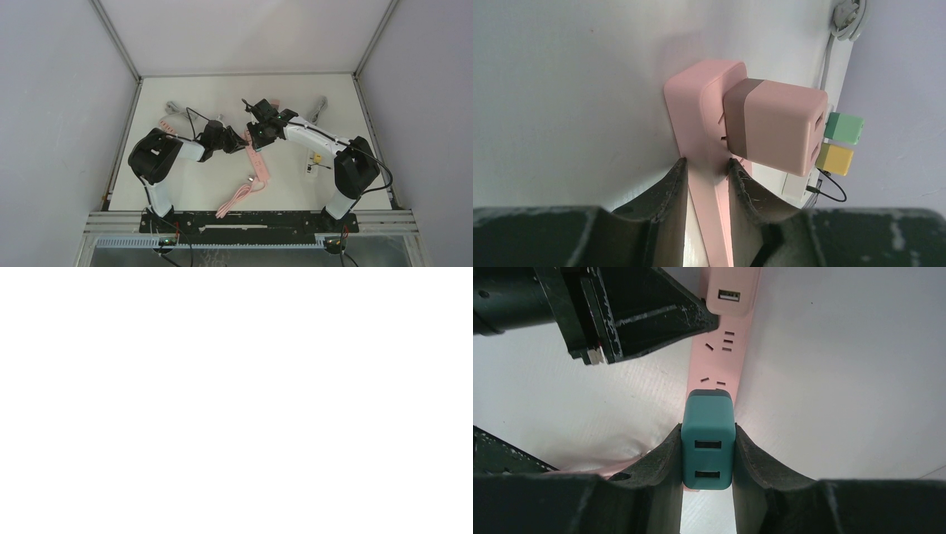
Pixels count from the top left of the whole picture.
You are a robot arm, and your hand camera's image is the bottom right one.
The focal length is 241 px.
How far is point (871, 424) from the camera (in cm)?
22.9
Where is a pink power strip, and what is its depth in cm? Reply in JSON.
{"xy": [727, 350], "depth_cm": 19.4}
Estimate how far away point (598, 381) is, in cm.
25.7
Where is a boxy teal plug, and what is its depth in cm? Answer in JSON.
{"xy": [708, 439], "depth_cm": 11.7}
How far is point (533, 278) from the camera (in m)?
0.116
